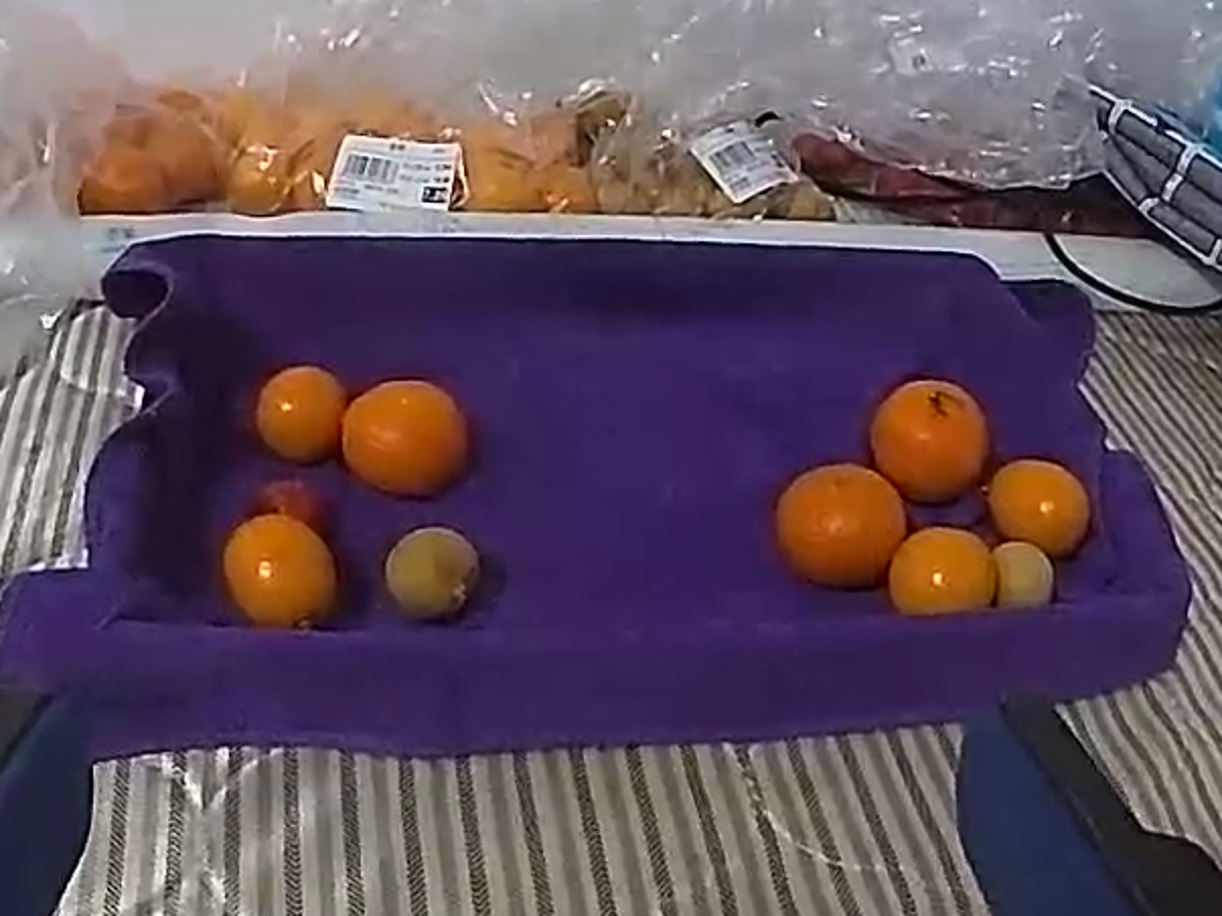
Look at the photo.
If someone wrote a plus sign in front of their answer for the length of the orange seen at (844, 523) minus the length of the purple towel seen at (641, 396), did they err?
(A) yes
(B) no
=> A
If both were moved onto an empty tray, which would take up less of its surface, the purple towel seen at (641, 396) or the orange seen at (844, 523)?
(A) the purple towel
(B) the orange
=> B
